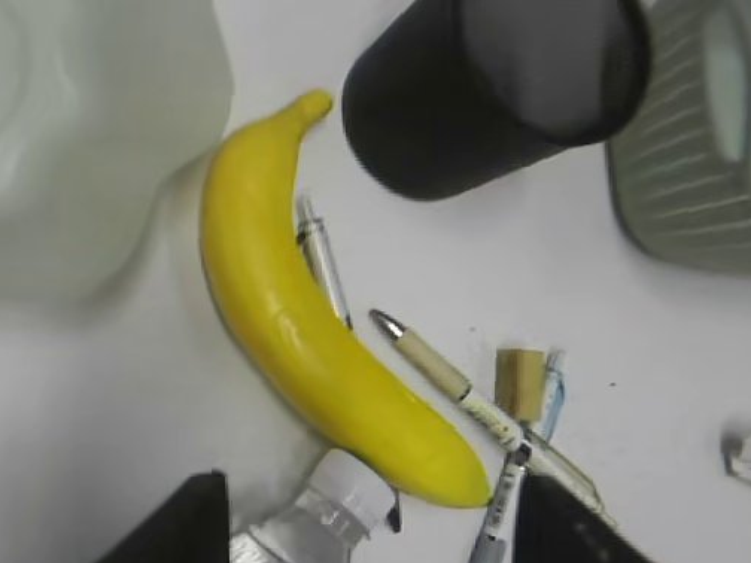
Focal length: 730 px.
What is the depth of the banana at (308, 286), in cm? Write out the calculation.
Physical size ≈ 14.0 cm
Endpoints: (244, 129), (389, 481)
Apparent size = √((389 - 244)² + (481 - 129)²) = 381 px
Depth = focal length × physical size / apparent size = 730 × 14.0 / 381 = 26.8 cm
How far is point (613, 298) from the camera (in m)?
0.361
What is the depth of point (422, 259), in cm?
32.1
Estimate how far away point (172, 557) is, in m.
0.090
